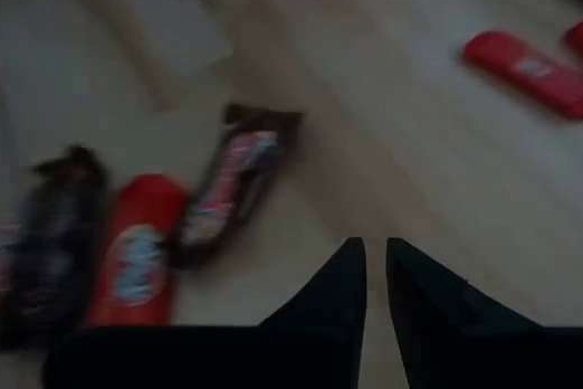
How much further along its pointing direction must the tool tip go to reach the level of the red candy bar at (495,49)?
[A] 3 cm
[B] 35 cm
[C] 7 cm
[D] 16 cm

D

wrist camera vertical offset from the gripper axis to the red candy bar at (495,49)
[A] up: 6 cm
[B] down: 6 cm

A

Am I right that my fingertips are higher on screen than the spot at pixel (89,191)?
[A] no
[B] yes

A

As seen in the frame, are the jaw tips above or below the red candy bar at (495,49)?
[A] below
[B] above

A

